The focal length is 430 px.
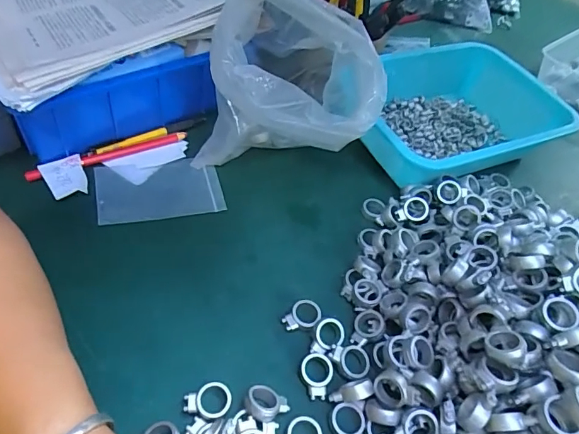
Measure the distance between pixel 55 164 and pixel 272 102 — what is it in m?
0.246

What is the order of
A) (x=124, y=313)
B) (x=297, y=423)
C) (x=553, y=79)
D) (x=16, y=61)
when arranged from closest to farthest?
1. (x=297, y=423)
2. (x=124, y=313)
3. (x=16, y=61)
4. (x=553, y=79)

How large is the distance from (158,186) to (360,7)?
29.8 cm

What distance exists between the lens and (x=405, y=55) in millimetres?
573

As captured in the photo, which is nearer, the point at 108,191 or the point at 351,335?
the point at 351,335

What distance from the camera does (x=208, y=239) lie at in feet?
1.424

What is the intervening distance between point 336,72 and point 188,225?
22.2 cm

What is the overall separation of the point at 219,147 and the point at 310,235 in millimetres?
153

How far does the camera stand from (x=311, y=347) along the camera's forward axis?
14.44 inches

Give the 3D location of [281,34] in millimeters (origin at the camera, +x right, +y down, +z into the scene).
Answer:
(-8, -193, 456)

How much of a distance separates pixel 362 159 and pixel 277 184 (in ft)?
0.366

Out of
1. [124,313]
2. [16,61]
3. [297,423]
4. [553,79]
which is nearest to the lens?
[297,423]

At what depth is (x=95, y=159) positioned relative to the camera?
1.563 feet

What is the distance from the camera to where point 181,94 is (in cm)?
51.0

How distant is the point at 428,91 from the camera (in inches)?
24.04

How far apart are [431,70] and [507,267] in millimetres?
326

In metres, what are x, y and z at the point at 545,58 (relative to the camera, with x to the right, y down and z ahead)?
(0.390, -0.243, 0.667)

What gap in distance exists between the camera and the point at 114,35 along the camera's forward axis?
1.472 feet

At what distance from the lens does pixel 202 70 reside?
0.480 metres

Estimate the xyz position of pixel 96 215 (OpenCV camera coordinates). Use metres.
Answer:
(-0.191, -0.002, 0.425)

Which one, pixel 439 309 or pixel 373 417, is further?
pixel 439 309

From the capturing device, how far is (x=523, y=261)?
1.199ft

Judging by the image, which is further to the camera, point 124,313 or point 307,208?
point 307,208
